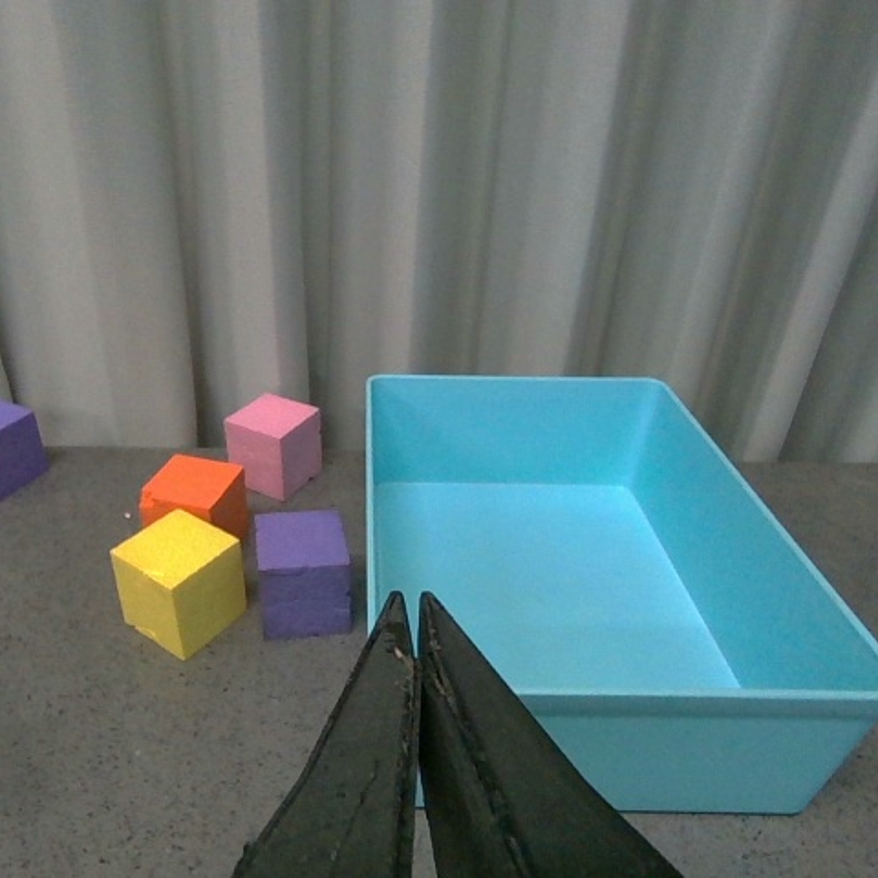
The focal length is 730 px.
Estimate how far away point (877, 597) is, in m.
0.522
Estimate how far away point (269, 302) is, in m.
0.624
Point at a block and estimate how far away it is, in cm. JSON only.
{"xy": [178, 571], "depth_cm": 44.1}
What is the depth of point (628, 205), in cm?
63.3
